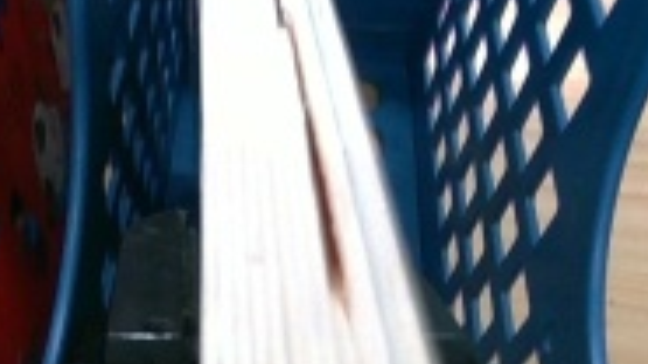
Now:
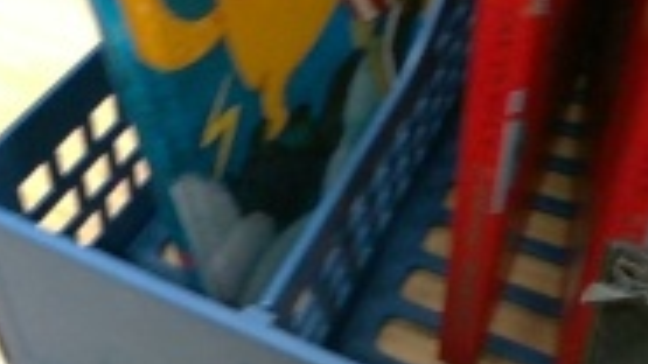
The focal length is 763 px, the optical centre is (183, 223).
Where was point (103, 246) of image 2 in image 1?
out of view
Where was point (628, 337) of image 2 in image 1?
on the gripper
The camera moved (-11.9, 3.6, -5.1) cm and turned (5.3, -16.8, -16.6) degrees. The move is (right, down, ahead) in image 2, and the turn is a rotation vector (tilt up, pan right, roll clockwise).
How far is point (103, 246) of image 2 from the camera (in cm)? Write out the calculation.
In image 1: out of view, so can't triangulate
Depth by eye ~ 26.3 cm
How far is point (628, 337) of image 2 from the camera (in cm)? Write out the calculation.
In image 1: it moves with the camera, so can't triangulate
Depth by eye ~ 8.1 cm
